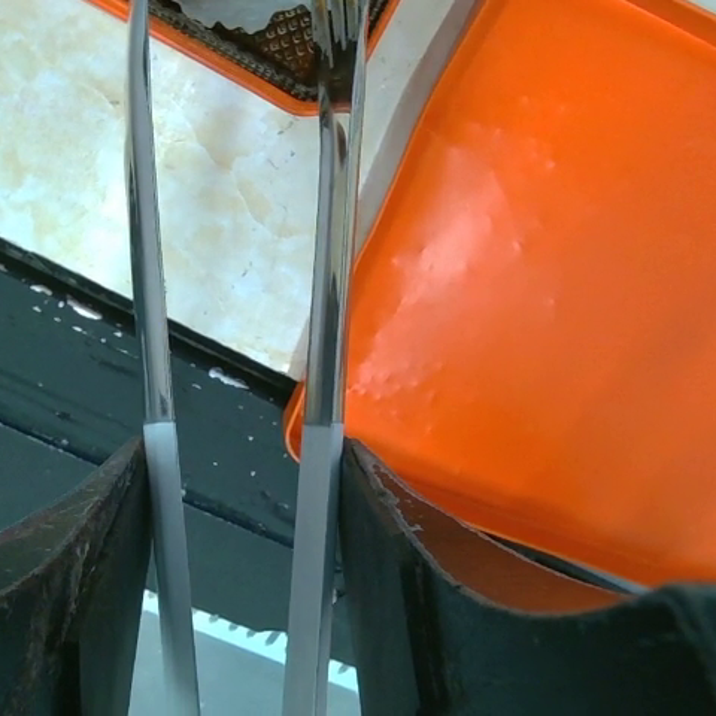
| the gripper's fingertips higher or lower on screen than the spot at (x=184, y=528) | higher |
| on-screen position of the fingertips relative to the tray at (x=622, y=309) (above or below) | below |
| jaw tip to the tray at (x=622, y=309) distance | 7 in |
